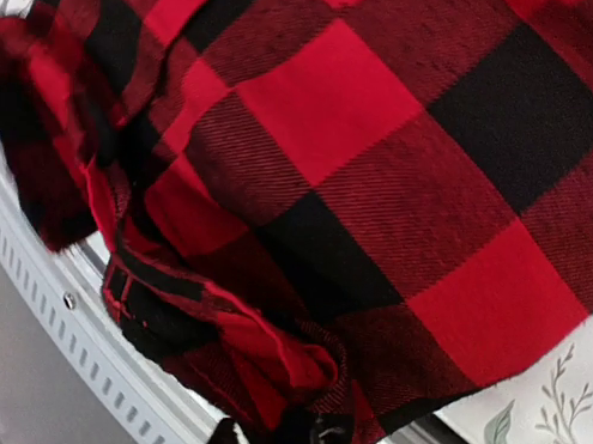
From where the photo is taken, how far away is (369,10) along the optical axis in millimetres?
105

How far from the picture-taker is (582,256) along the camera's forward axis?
0.092 meters

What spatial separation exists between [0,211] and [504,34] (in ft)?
0.952

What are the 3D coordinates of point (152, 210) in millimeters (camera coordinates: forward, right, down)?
(150, -55, -5)

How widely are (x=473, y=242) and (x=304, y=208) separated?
4.8 cm

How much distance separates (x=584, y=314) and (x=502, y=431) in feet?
0.169

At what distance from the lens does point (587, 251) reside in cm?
9.1

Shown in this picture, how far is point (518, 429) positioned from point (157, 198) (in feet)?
0.511

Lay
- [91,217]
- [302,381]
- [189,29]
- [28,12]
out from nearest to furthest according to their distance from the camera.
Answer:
[302,381], [189,29], [91,217], [28,12]

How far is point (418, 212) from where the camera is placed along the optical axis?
104 millimetres

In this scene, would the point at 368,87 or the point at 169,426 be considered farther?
the point at 169,426

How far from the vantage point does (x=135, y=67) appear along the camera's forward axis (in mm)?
140

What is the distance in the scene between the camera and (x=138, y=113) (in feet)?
0.490

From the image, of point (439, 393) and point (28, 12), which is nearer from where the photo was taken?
point (439, 393)

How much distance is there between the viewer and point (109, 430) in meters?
0.214

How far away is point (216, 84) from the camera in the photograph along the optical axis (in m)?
0.121

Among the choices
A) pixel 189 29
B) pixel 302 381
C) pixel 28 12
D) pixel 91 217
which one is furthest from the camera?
pixel 28 12

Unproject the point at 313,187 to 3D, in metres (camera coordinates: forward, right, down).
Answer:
(0.113, 0.005, -0.010)

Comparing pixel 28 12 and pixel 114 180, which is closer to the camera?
pixel 114 180

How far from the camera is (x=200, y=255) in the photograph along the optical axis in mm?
143

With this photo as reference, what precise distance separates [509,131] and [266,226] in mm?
77

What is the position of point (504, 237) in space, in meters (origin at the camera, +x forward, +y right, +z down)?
(0.099, 0.055, 0.004)

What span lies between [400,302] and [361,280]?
0.043ft
